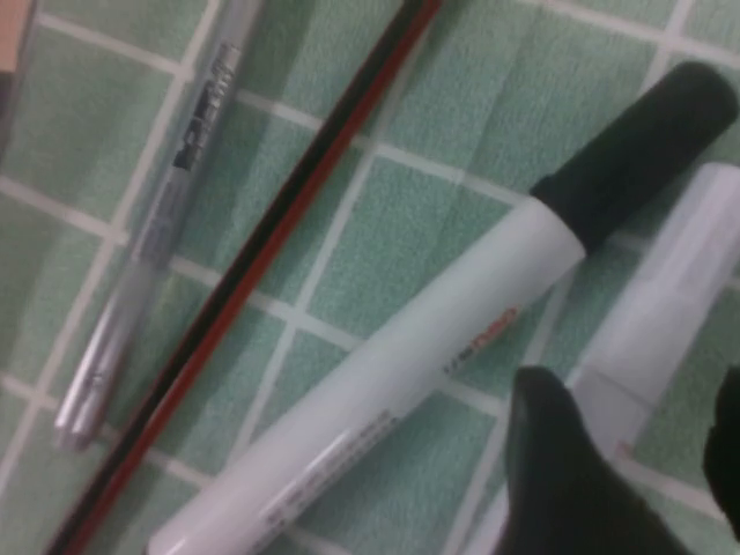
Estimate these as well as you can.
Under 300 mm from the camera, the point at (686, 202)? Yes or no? yes
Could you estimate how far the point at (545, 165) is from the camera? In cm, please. 14.3 cm
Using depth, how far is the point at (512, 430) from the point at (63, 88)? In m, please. 0.129 m
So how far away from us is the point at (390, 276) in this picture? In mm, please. 148 mm
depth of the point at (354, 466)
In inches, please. 5.7 in
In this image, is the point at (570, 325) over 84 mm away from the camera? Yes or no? yes
